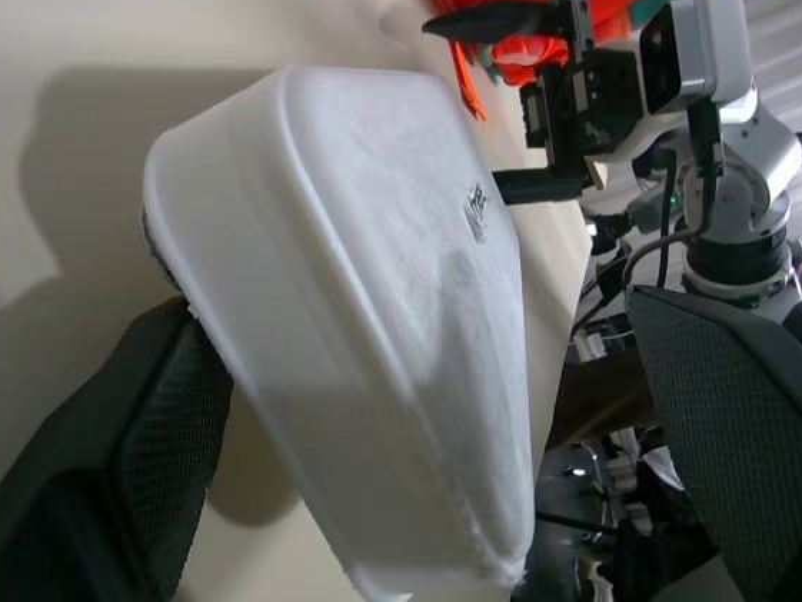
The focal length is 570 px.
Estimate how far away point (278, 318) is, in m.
0.073
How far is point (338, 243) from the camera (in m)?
0.071
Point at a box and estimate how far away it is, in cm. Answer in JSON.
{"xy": [355, 332], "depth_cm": 7.2}
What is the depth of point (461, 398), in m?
0.079
